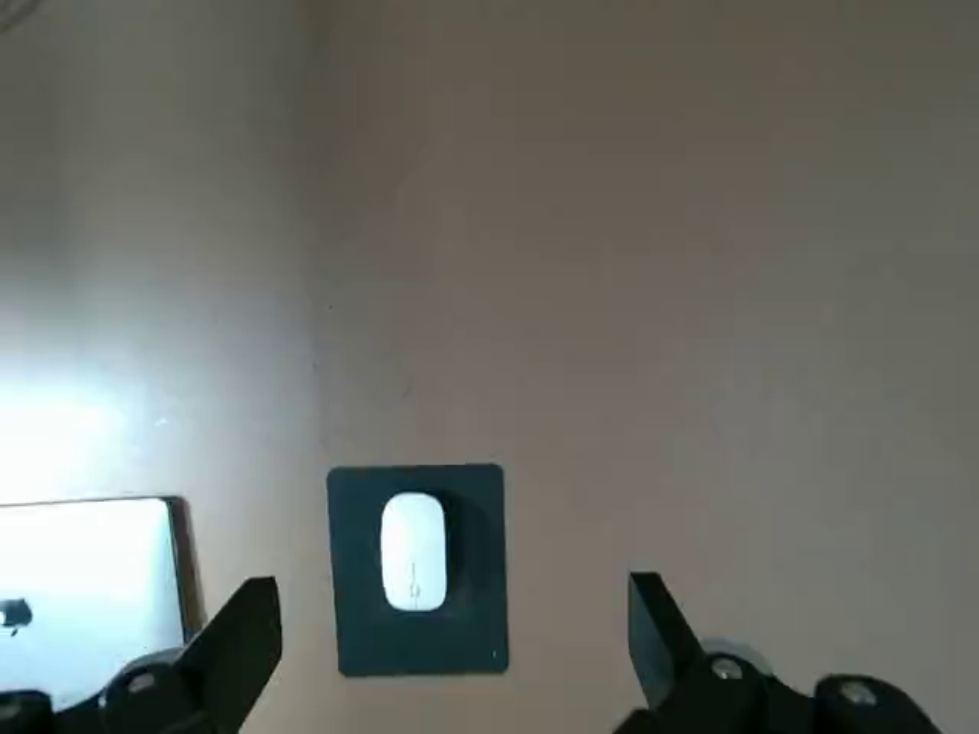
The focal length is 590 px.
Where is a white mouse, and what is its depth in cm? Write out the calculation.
Location: (413, 519)
Edge pixels: (413, 493), (413, 610)
Apparent span = 610 - 493 = 117 px
Actual span ≈ 10.7 cm
Distance = focal length · actual span / apparent span = 590 · 10.7 / 117 = 54.0 cm
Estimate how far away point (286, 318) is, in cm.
53.0
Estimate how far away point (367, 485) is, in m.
0.548
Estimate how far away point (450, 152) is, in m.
0.512
